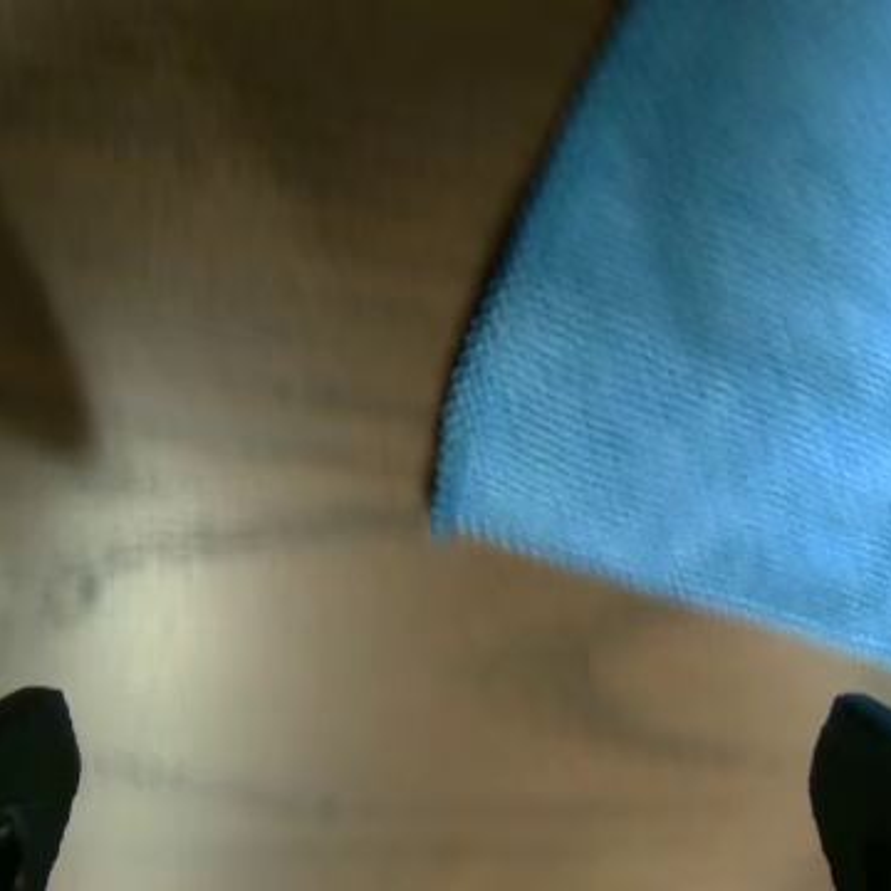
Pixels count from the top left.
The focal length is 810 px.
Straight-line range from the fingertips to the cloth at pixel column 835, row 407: 0.110 m.
